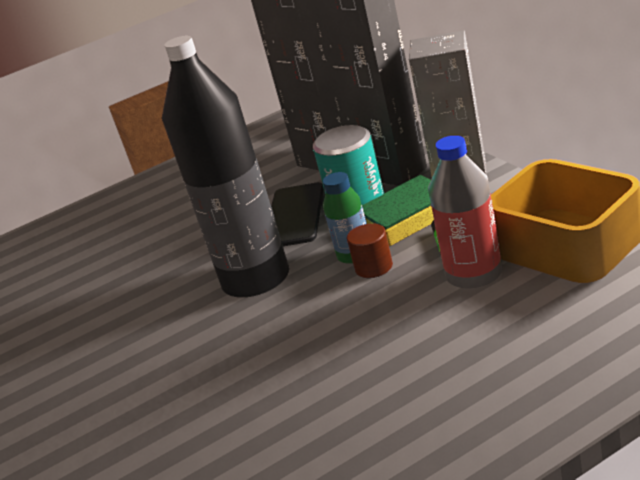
(1) how far is it the box at (446,94) to the cylinder at (369,250)
I need it in inches.
Solution: 9.1
(2) Quick one: depth of the bottle at (341,212)? I need it in inches.
Solution: 43.2
(3) Tell me: pixel (492,162) or the cylinder at (369,250), which is nearer the camera?
Solution: cylinder at (369,250)
(4) camera distance: pixel (268,93) less than pixel (601,174)? Reply YES or NO.
Solution: NO
(5) Between pixel (183,51) and the box at (446,94), what's closest to the camera?
Solution: pixel (183,51)
(6) Say how far the bottle at (341,212) is from the sponge at (401,209). I need it in inches.
Solution: 3.7
(7) From the camera's point of view, is pixel (538,254) more than 60 inches away? Reply YES or NO.
Solution: NO
